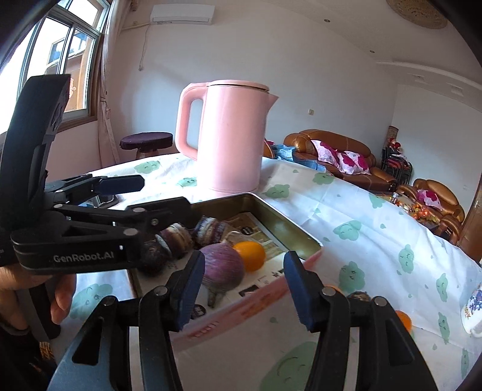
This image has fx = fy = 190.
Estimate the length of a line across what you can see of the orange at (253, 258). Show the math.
Real span ≈ 3.6 cm
Edges: (244, 241), (259, 268)
Span in pixels = sqrt((259 - 244)^2 + (268 - 241)^2) = 31 px
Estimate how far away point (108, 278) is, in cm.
15.8
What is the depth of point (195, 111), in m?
2.083
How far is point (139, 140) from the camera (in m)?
1.583
